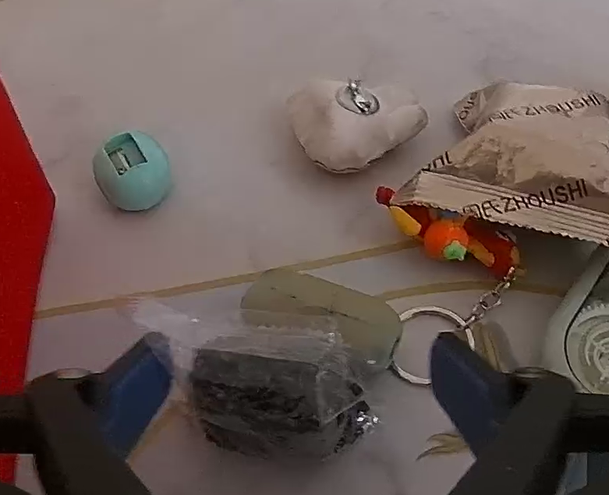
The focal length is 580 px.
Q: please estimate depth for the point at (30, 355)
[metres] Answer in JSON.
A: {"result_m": 0.192}
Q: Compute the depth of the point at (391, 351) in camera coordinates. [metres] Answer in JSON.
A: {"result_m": 0.174}
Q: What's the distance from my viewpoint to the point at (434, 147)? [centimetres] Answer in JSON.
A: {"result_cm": 24.9}
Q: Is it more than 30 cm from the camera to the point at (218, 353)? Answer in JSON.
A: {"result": false}
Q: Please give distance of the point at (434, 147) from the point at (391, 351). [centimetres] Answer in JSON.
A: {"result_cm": 11.0}
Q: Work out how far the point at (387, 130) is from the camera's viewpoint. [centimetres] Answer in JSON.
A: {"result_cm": 22.9}
